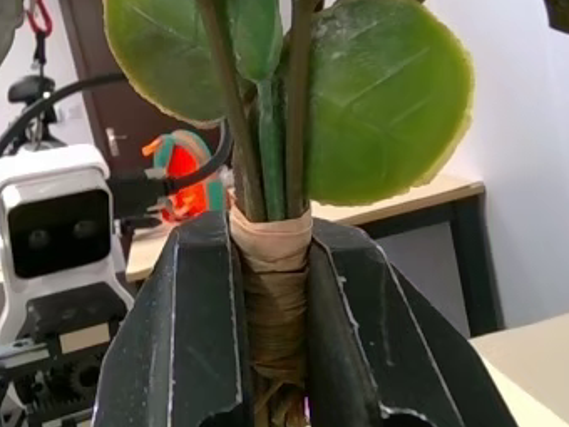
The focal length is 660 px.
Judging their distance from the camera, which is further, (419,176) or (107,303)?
(107,303)

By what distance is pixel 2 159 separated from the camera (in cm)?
26.1

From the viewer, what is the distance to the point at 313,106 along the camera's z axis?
0.078 metres

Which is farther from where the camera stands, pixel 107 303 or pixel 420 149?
pixel 107 303

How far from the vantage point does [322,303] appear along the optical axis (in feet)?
0.260

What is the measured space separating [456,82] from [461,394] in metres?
0.035

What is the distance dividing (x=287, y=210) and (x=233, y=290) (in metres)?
0.014

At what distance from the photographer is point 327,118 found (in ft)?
0.257

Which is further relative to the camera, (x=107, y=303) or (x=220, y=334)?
(x=107, y=303)

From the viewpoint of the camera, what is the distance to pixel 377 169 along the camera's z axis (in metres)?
0.081

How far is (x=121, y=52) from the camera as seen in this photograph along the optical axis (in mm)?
84

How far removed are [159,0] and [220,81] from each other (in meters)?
0.013

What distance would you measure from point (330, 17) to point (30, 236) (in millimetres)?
205

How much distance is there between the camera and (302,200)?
83 millimetres

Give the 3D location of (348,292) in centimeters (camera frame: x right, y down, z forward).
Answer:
(0.7, 0.9, 7.6)

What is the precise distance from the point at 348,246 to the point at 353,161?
0.037 ft

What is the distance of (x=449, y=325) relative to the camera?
0.241 feet

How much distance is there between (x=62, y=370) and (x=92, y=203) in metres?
0.066

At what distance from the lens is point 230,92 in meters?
0.078

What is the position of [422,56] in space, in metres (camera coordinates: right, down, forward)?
(0.016, -0.018, 0.077)

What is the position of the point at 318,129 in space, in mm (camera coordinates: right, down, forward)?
(4, -10, 79)
